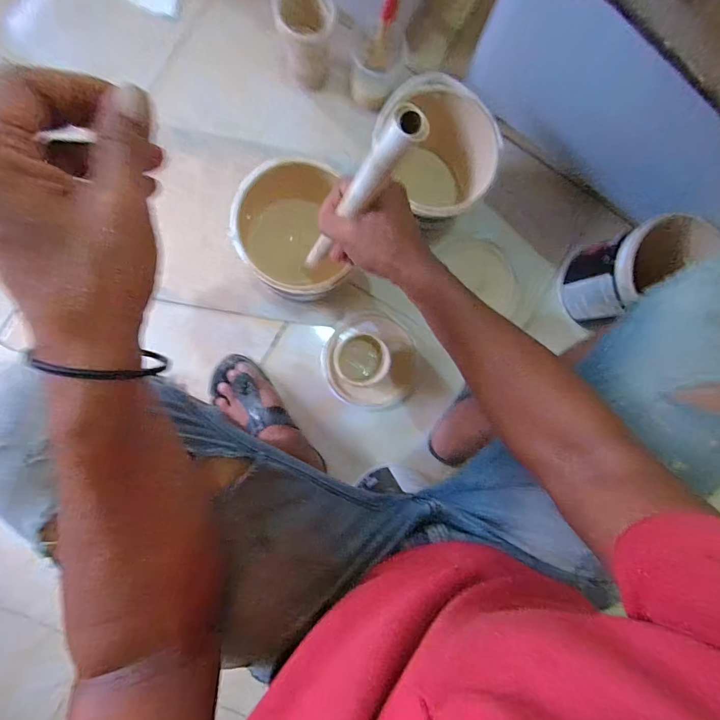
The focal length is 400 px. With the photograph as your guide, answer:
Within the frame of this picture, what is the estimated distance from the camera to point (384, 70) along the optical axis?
647mm

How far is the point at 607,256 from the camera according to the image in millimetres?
683

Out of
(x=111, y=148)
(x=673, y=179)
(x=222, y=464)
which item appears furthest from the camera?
(x=673, y=179)

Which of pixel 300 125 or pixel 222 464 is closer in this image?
pixel 222 464

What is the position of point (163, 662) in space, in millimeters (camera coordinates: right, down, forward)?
(-128, 198, 260)

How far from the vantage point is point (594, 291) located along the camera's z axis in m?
0.702

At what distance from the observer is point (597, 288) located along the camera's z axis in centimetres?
69.7

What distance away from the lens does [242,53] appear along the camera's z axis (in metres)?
0.709

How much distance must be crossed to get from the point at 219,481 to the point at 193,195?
1.833ft

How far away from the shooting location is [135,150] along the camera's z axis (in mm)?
196

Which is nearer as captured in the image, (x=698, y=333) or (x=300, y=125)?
(x=698, y=333)

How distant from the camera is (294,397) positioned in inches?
28.91

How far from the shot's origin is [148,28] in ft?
2.195

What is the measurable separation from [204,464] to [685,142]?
2.583ft

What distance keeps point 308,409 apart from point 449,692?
555 millimetres

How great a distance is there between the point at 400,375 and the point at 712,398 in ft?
1.502

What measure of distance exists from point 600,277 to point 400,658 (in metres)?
0.678

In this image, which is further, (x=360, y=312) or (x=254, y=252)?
(x=360, y=312)

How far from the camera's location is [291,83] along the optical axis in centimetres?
72.8

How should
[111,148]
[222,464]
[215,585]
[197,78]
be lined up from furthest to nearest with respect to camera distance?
[197,78] > [222,464] > [215,585] > [111,148]

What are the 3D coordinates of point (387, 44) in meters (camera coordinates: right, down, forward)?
(0.044, -0.496, 0.622)

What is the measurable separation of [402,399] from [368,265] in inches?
15.94

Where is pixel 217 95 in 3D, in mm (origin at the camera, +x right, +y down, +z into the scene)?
(-251, -466, 699)
